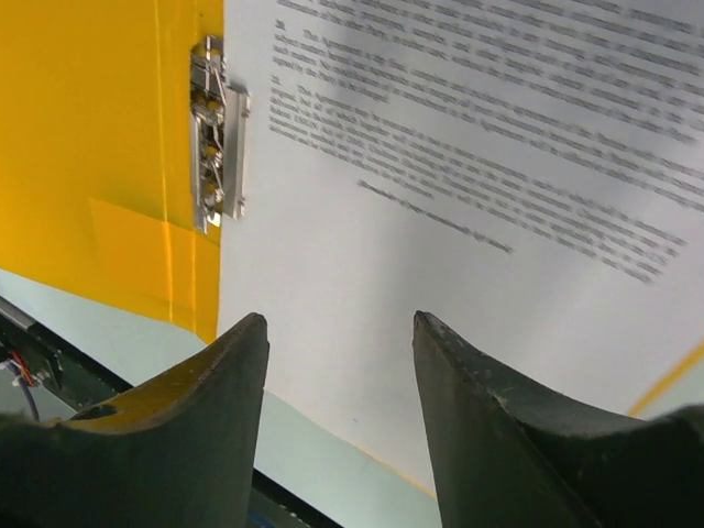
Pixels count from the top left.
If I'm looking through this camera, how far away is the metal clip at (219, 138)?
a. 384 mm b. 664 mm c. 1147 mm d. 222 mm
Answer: d. 222 mm
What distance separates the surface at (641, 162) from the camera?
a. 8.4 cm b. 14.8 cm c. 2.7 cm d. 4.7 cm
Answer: b. 14.8 cm
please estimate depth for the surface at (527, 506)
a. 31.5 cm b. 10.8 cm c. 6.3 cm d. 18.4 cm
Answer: c. 6.3 cm
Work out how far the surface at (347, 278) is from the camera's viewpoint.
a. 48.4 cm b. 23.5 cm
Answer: b. 23.5 cm
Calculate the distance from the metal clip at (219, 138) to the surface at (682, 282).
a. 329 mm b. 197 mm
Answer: b. 197 mm
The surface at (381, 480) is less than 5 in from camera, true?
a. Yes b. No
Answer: b. No
